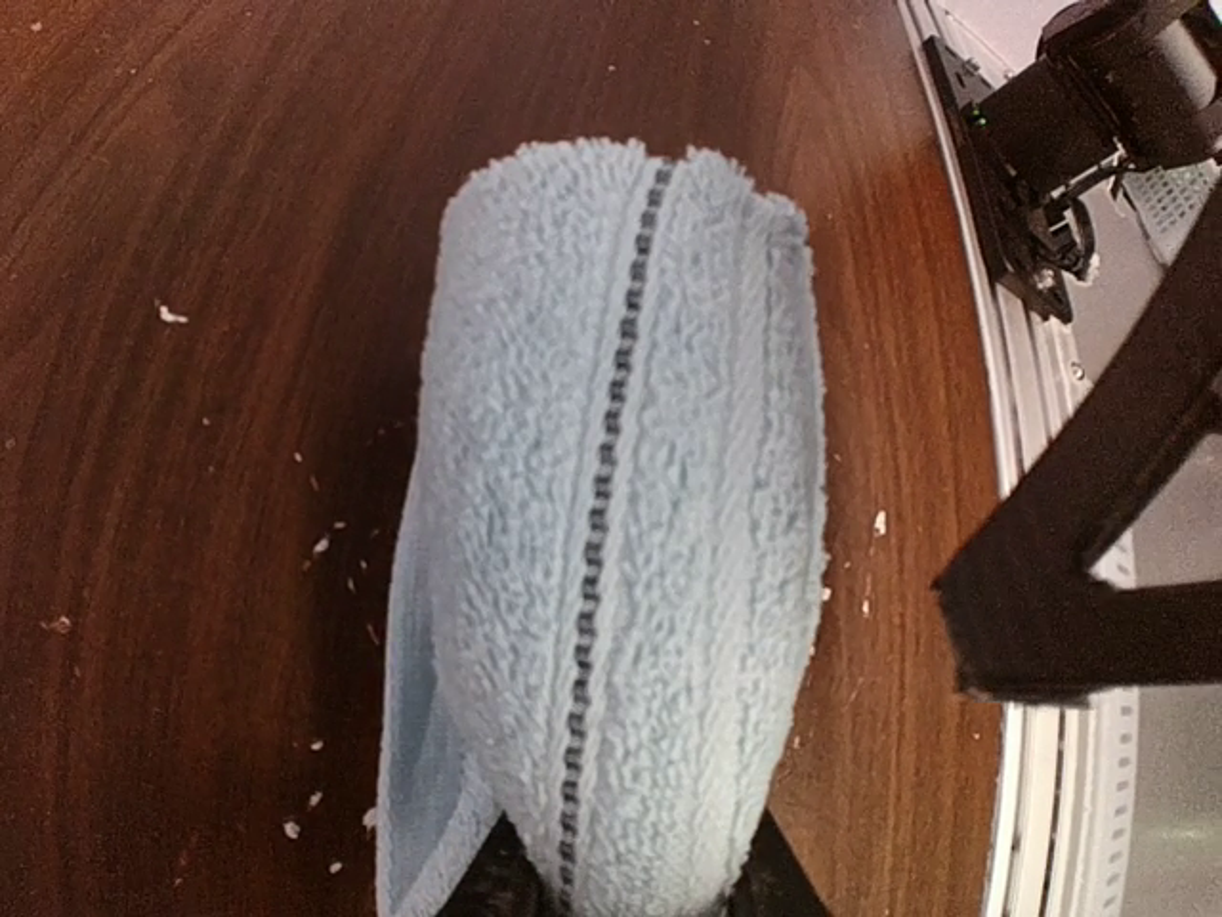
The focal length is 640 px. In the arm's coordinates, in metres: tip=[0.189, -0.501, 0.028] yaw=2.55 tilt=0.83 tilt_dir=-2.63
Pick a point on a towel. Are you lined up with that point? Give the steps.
Towel: pixel (608, 554)
Spot straight below the gripper: (579, 786)
Error right in the picture: about -0.020 m, ignoring height (the point only appears right of the landing spot because of the viewpoint)
Error up in the picture: about 0.035 m
Picture right, in the arm's axes = (cos(yaw), sin(yaw)) = (cos(2.55), sin(2.55)) = (-0.830, 0.558)
Picture up, in the arm's axes = (-sin(yaw), cos(yaw)) = (-0.558, -0.830)
Move = error right * picture right + error up * picture up = -0.020 * (-0.830, 0.558) + 0.035 * (-0.558, -0.830) = (-0.003, -0.040) m
New position = tip + move = (0.189, -0.501) + (-0.003, -0.040) = (0.186, -0.541) m
Length of the move = sqrt((-0.003)^2 + (-0.040)^2) = 0.040 m
Lined up (within 0.02 m)? 0.040 >= 0.02, so no
